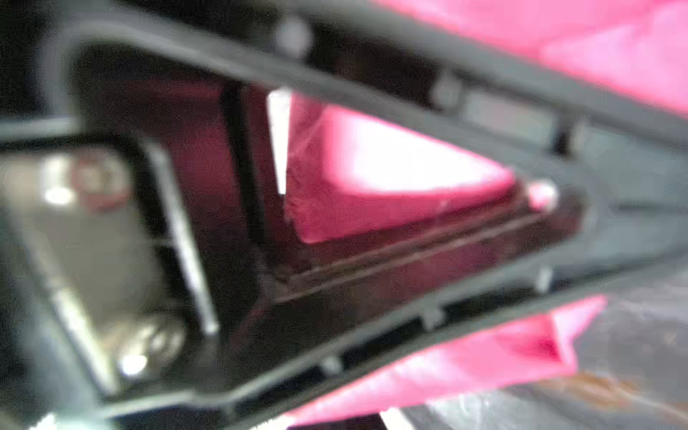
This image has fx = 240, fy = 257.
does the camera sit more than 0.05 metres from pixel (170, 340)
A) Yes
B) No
B)
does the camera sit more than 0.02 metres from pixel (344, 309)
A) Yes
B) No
A)
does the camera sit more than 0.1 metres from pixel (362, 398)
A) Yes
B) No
B)
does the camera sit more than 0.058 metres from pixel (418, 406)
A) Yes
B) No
A)
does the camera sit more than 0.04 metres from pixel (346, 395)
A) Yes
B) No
A)
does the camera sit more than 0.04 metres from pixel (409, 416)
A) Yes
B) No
A)
